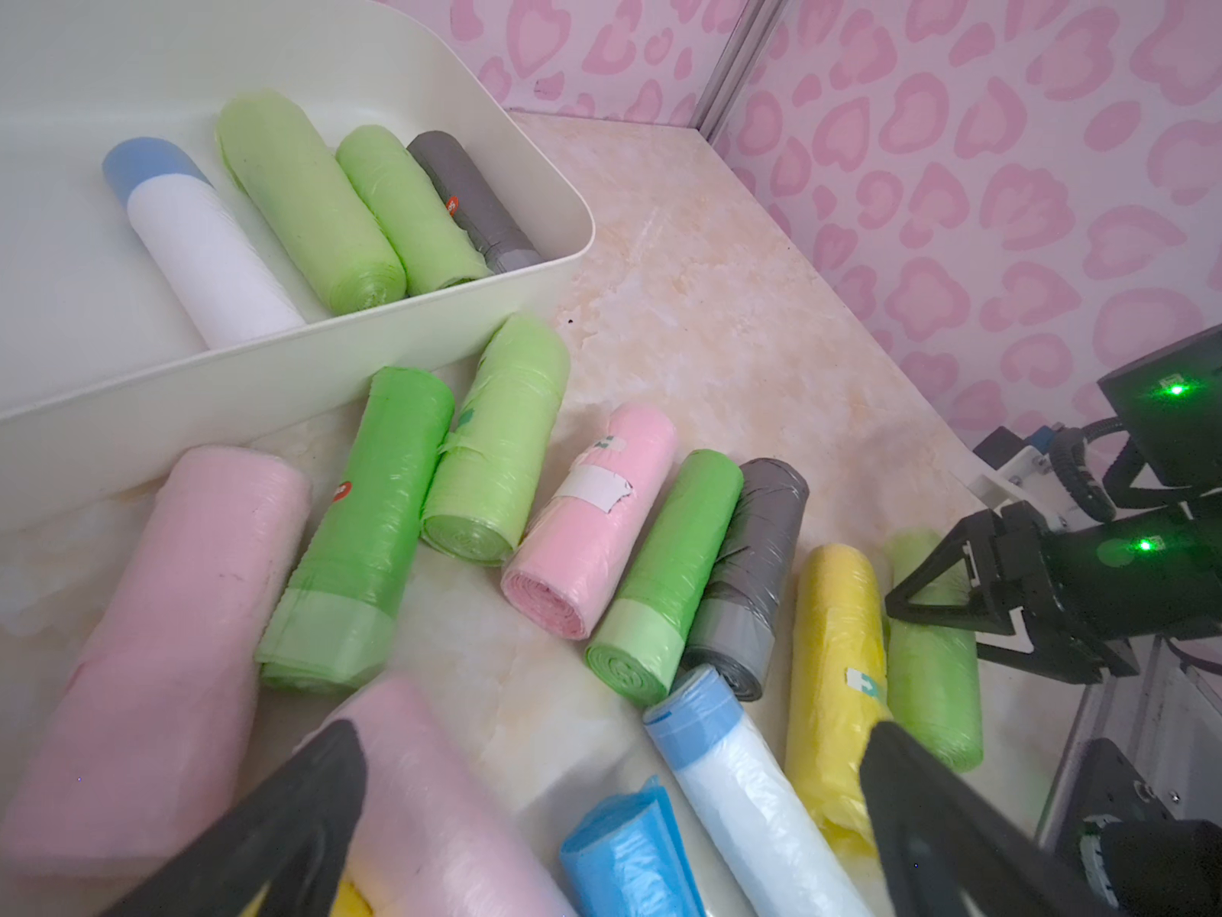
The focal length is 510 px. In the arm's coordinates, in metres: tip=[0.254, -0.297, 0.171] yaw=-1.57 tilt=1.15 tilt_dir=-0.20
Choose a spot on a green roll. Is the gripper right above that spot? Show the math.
Green roll: pixel (635, 651)
Where the gripper would land: (478, 803)
Offset right in the picture ~ 0.064 m
Offset up in the picture ~ 0.057 m
Picture right, in the arm's axes = (cos(yaw), sin(yaw)) = (cos(-1.57), sin(-1.57)) = (0.001, -1.000)
Picture up, in the arm's axes = (-sin(yaw), cos(yaw)) = (1.000, 0.001)
Move = offset right * picture right + offset up * picture up = 0.064 * (0.001, -1.000) + 0.057 * (1.000, 0.001) = (0.057, -0.064) m
Goal = tip + move = (0.254, -0.297) + (0.057, -0.064) = (0.311, -0.361) m
Length of the move = sqrt(0.057**2 + (-0.064)**2) = 0.086 m
Lined up (within 0.02 m)? 0.086 >= 0.02, so no
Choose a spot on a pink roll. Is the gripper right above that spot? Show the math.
Pink roll: pixel (126, 788)
Where the gripper would land: (478, 803)
Offset right in the picture ~ -0.104 m
Offset up in the picture ~ 0.000 m
Picture right, in the arm's axes = (cos(yaw), sin(yaw)) = (cos(-1.57), sin(-1.57)) = (0.001, -1.000)
Picture up, in the arm's axes = (-sin(yaw), cos(yaw)) = (1.000, 0.001)
Move = offset right * picture right + offset up * picture up = -0.104 * (0.001, -1.000) + 0.000 * (1.000, 0.001) = (0.000, 0.104) m
Goal = tip + move = (0.254, -0.297) + (0.000, 0.104) = (0.254, -0.193) m
Length of the move = sqrt(0.000**2 + 0.104**2) = 0.104 m
Lined up (within 0.02 m)? 0.104 >= 0.02, so no
